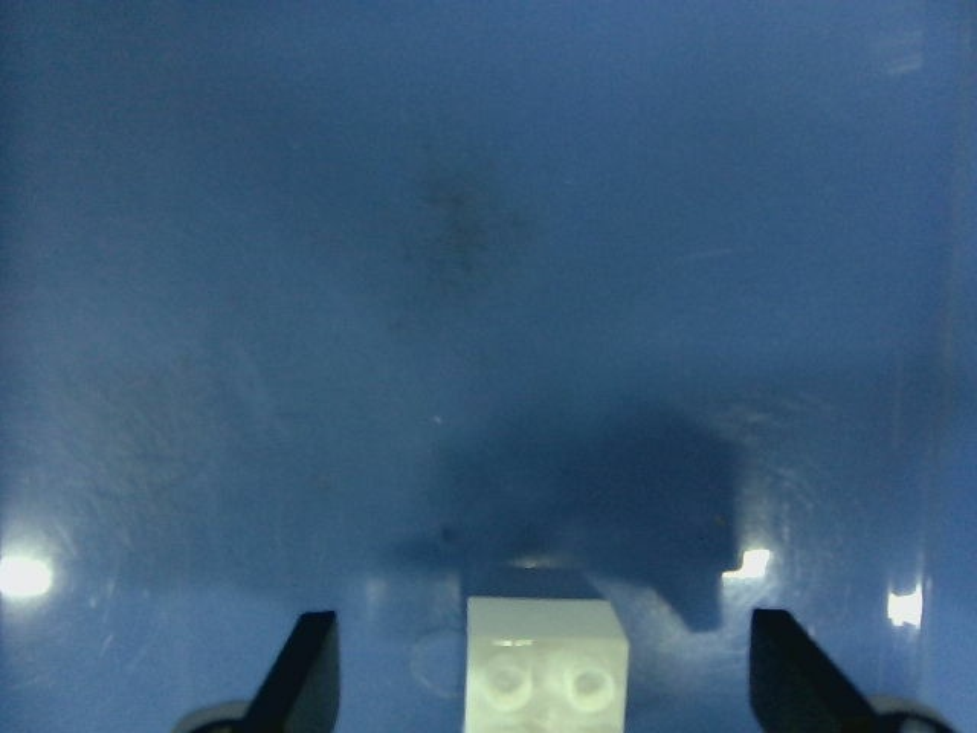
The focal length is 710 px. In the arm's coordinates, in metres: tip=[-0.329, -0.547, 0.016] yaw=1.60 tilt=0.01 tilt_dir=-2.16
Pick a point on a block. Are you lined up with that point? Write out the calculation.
Block: pixel (547, 657)
Spot straight below the gripper: (546, 614)
Error right in the image ≈ 0.000 m
Error up in the image ≈ -0.008 m
Image right, in the arm's axes = (cos(yaw), sin(yaw)) = (cos(1.60), sin(1.60)) = (-0.029, 1.000)
Image up, in the arm's axes = (-sin(yaw), cos(yaw)) = (-1.000, -0.029)
Move = error right × image right + error up × image up = 0.000 × (-0.029, 1.000) + (-0.008) × (-1.000, -0.029) = (0.008, 0.000) m
Goal = tip + move = (-0.329, -0.547) + (0.008, 0.000) = (-0.321, -0.547) m
Length of the move = √(0.008² + 0.000²) = 0.008 m
Lined up (within 0.02 m)? 0.008 < 0.02, so yes
